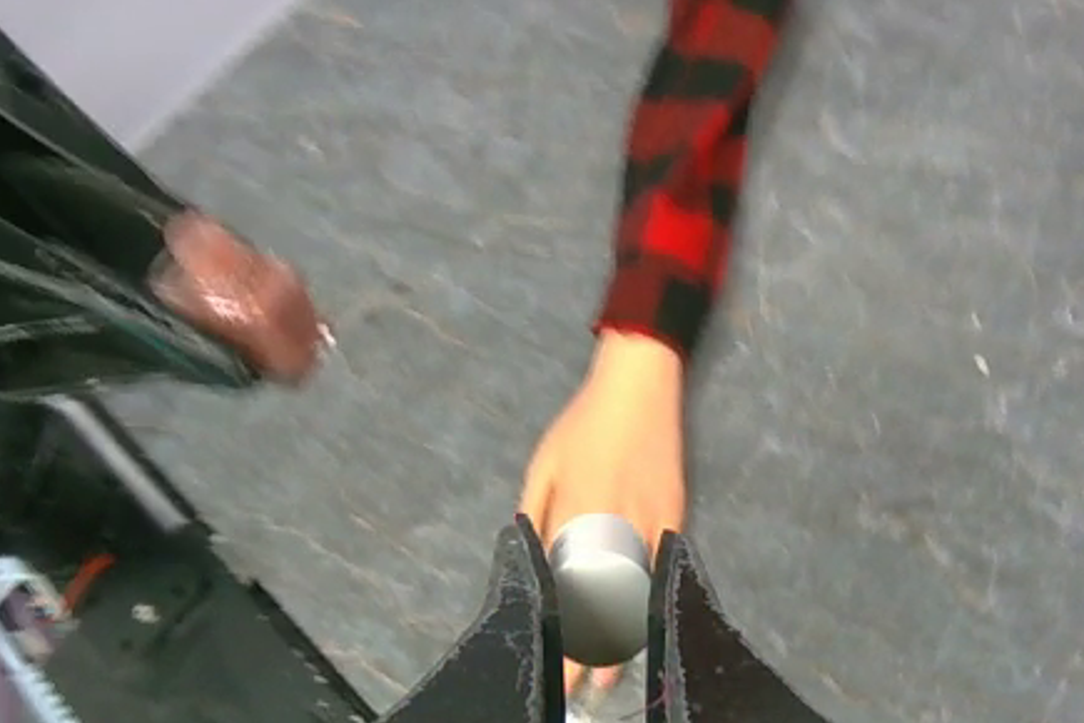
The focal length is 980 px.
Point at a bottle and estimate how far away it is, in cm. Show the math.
Pixel: (232, 295)
Opposite edges: (166, 242), (320, 351)
Apparent size = √((320 - 166)² + (351 - 242)²) = 189 px
Actual size ≈ 4.7 cm
Distance = focal length · actual size / apparent size = 980 · 4.7 / 189 = 24.4 cm
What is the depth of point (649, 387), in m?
0.52
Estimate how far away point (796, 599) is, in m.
0.49
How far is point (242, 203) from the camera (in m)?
0.69
